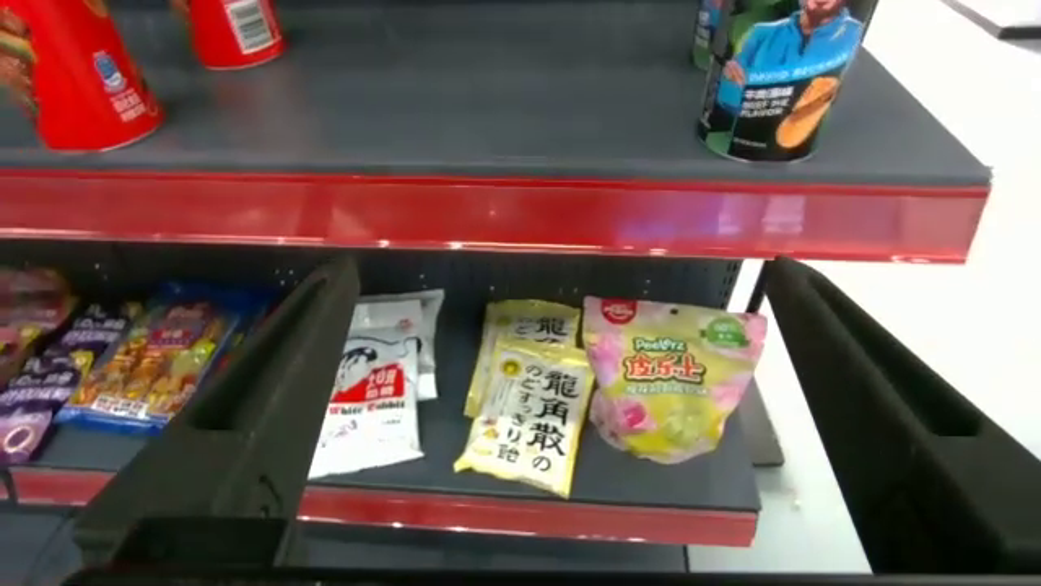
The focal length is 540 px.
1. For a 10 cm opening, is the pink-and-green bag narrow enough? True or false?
False
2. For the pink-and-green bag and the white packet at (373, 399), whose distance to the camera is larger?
The more distant is the white packet.
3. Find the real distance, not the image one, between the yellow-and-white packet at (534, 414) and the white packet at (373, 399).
Roughly 19.5 cm.
